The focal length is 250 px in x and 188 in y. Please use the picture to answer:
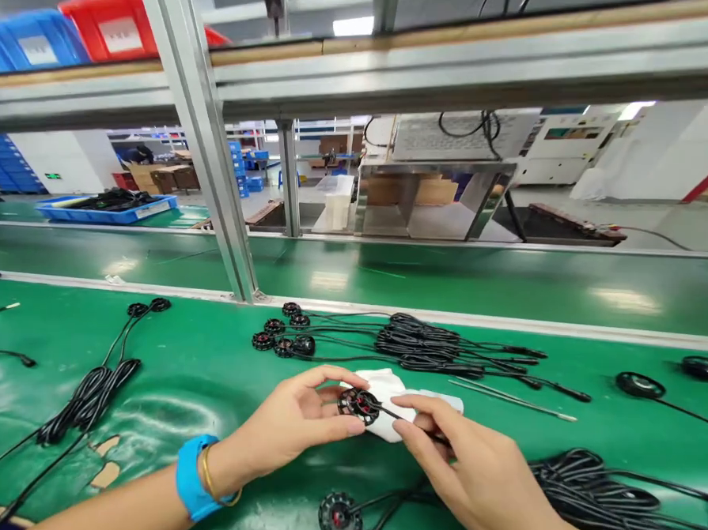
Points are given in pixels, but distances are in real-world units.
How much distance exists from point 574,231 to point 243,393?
1.393 meters

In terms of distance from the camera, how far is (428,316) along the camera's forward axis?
0.514 m

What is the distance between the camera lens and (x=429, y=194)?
1.337m

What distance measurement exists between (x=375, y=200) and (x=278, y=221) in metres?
0.544

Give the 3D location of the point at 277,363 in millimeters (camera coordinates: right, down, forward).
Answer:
(-122, 207, 380)

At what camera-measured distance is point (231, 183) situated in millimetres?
344

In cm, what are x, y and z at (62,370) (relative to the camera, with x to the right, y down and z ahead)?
(-46.5, 22.7, 30.9)

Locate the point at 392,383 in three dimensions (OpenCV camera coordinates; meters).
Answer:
(0.049, 0.217, 0.363)

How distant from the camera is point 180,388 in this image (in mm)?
316

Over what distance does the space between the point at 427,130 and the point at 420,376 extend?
2.597 feet

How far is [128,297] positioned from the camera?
19.54 inches

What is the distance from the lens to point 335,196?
0.898m

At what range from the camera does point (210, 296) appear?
1.704ft

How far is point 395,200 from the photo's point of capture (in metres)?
1.339

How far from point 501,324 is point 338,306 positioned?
0.961 feet

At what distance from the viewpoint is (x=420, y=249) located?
855 mm
